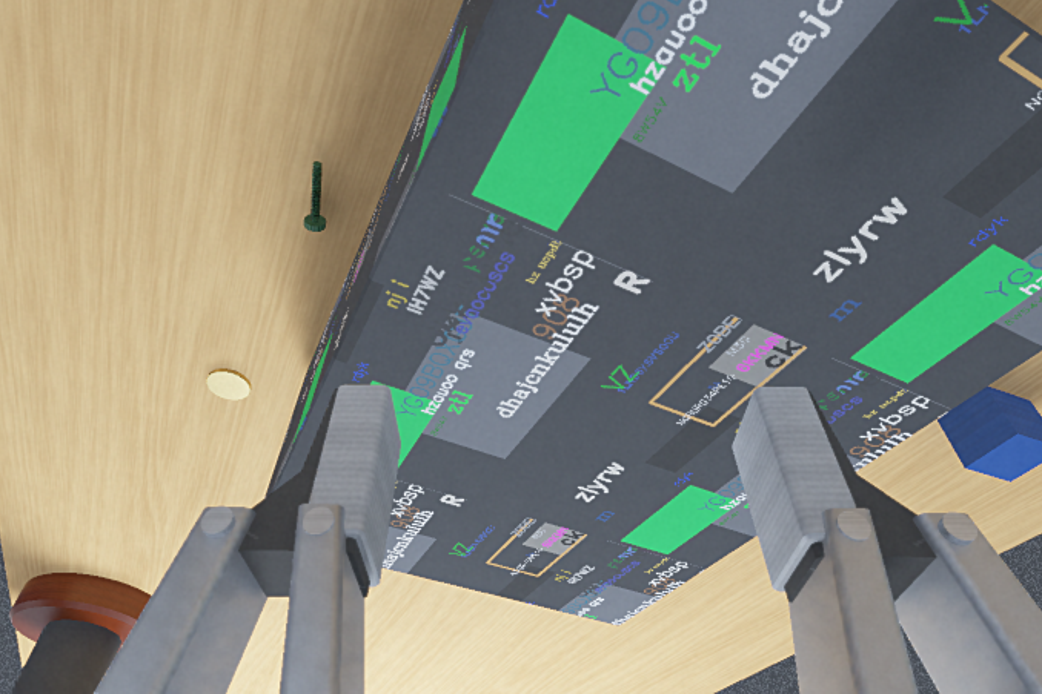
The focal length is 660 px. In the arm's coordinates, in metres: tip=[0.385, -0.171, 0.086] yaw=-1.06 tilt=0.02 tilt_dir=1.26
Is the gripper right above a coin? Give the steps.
Coin: pixel (228, 384)
Spot straight below the gripper: (561, 308)
Offset right in the picture: about -0.132 m
Offset up in the picture: about -0.111 m
Picture right, in the arm's axes = (cos(yaw), sin(yaw)) = (cos(-1.06), sin(-1.06)) = (0.489, -0.872)
Picture up, in the arm's axes = (-sin(yaw), cos(yaw)) = (0.872, 0.489)
Move = offset right * picture right + offset up * picture up = -0.132 * (0.489, -0.872) + (-0.111) * (0.872, 0.489) = (-0.161, 0.061) m
Target = tip + move = (0.385, -0.171) + (-0.161, 0.061) = (0.224, -0.110) m
Distance to move = sqrt((-0.161)^2 + 0.061^2) = 0.172 m
Lined up (within 0.02 m)? 0.172 >= 0.02, so no
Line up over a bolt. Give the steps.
Bolt: pixel (315, 217)
Spot straight below the gripper: (561, 308)
Offset right in the picture: about -0.076 m
Offset up in the picture: about -0.024 m (as if seen from straight overhead; perspective puts the point's pixel above the landing spot)
Picture right, in the arm's axes = (cos(yaw), sin(yaw)) = (cos(-1.06), sin(-1.06)) = (0.489, -0.872)
Picture up, in the arm's axes = (-sin(yaw), cos(yaw)) = (0.872, 0.489)
Move = offset right * picture right + offset up * picture up = -0.076 * (0.489, -0.872) + (-0.024) * (0.872, 0.489) = (-0.058, 0.055) m
Target = tip + move = (0.385, -0.171) + (-0.058, 0.055) = (0.327, -0.116) m
Distance to move = sqrt((-0.058)^2 + 0.055^2) = 0.080 m
Lined up to begin with (within 0.02 m)? 0.080 >= 0.02, so no
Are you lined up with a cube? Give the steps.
Cube: pixel (999, 435)
Spot straight below the gripper: (561, 308)
Offset right in the picture: about 0.179 m
Offset up in the picture: about -0.111 m
Picture right, in the arm's axes = (cos(yaw), sin(yaw)) = (cos(-1.06), sin(-1.06)) = (0.489, -0.872)
Picture up, in the arm's axes = (-sin(yaw), cos(yaw)) = (0.872, 0.489)
Move = offset right * picture right + offset up * picture up = 0.179 * (0.489, -0.872) + (-0.111) * (0.872, 0.489) = (-0.009, -0.210) m
Target = tip + move = (0.385, -0.171) + (-0.009, -0.210) = (0.376, -0.381) m
Distance to move = sqrt((-0.009)^2 + (-0.210)^2) = 0.210 m
Lined up (within 0.02 m)? 0.210 >= 0.02, so no
